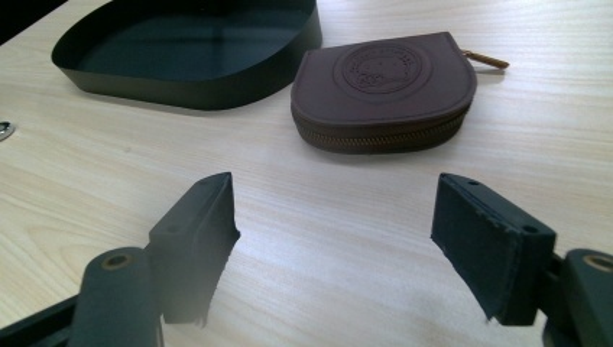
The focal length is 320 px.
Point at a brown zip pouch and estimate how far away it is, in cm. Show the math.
Pixel: (383, 91)
Endpoints: (292, 108), (476, 85)
Apparent span = sqrt((476 - 292)^2 + (108 - 85)^2) = 185 px
Real span: about 10.3 cm
Depth = focal length * real span / apparent span = 320 * 10.3 / 185 = 17.8 cm
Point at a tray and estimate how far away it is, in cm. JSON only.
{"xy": [193, 54], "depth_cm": 30.9}
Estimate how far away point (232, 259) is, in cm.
16.9
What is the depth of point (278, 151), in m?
0.208
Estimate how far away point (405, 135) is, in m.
0.173
